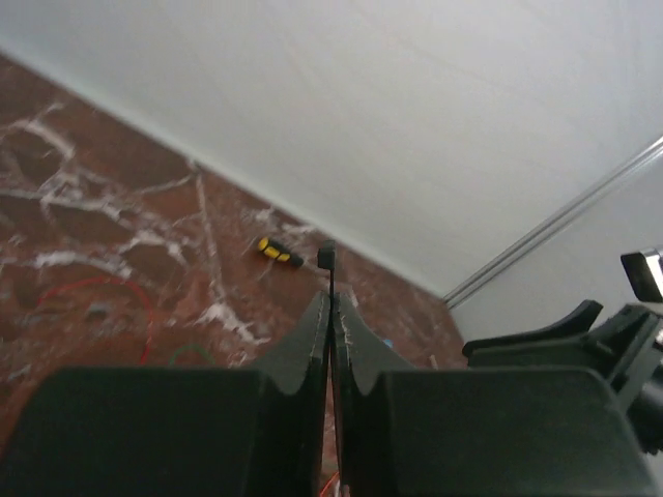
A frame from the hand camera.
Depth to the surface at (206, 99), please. 614 millimeters
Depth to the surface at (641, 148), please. 828 millimeters
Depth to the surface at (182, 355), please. 400 millimeters
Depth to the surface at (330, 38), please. 583 millimeters
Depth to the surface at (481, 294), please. 1022 millimeters
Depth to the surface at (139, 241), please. 457 millimeters
